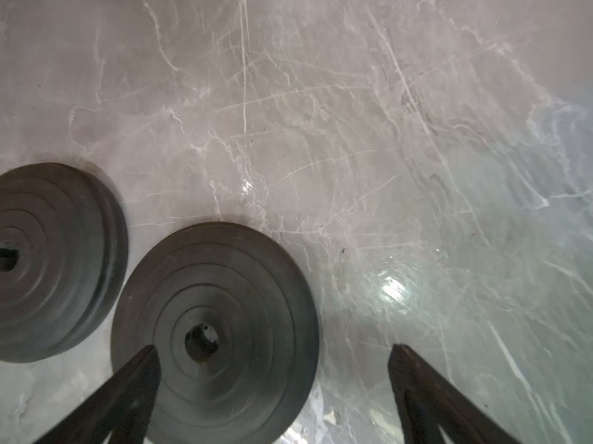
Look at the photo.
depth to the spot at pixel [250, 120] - 16 cm
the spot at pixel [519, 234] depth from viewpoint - 14 cm
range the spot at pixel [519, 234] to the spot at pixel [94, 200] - 24 cm
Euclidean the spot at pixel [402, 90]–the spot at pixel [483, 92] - 4 cm
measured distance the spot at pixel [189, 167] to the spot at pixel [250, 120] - 5 cm
